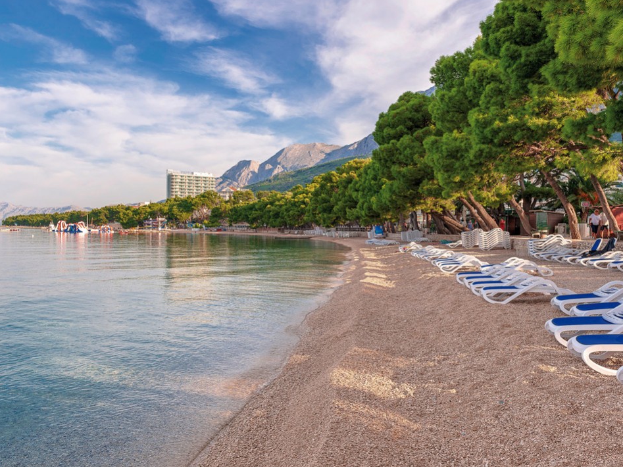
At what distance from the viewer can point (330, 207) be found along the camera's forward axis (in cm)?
6226

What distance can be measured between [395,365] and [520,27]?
1047 cm

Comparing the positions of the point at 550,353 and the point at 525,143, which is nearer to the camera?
the point at 550,353

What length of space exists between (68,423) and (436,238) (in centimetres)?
3221

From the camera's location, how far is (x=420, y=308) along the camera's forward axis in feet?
29.6

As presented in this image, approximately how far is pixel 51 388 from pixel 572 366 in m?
6.42

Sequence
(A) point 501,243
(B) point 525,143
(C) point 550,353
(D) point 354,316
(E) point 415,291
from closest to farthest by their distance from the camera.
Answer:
(C) point 550,353, (D) point 354,316, (E) point 415,291, (B) point 525,143, (A) point 501,243

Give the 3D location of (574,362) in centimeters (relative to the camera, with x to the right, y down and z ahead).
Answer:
(259, 127, 426)

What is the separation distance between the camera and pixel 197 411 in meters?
5.23

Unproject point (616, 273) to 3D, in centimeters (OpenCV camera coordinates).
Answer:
(801, 104, 1130)

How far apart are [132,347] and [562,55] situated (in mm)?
8306

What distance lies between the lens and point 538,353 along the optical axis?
470 cm

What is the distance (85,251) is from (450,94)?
3425 cm

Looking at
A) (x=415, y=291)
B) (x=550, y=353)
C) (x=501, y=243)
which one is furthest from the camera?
(x=501, y=243)

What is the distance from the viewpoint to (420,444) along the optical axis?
11.0 feet

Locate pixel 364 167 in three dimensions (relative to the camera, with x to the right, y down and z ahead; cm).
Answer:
(536, -666, 4504)

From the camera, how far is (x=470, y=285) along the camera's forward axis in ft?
28.8

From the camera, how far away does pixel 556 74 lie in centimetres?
891

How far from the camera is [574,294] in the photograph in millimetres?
6557

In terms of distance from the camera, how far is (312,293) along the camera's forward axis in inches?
545

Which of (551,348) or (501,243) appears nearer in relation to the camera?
(551,348)

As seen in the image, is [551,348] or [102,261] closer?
[551,348]

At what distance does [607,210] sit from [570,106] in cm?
771
